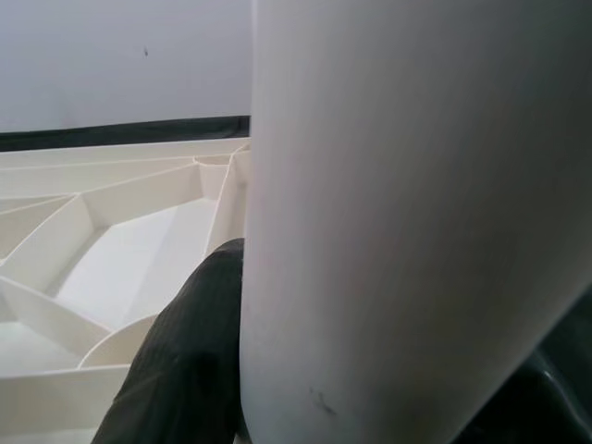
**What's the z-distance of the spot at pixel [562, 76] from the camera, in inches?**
The depth is 1.6 in.

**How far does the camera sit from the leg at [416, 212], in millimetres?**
Roughly 49 mm.

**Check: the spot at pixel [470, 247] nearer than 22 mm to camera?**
No.

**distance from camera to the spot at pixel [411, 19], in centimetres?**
About 4.1 cm.

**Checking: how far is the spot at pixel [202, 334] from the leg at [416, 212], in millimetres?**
It's about 36 mm.

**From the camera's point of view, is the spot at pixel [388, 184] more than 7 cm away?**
No.

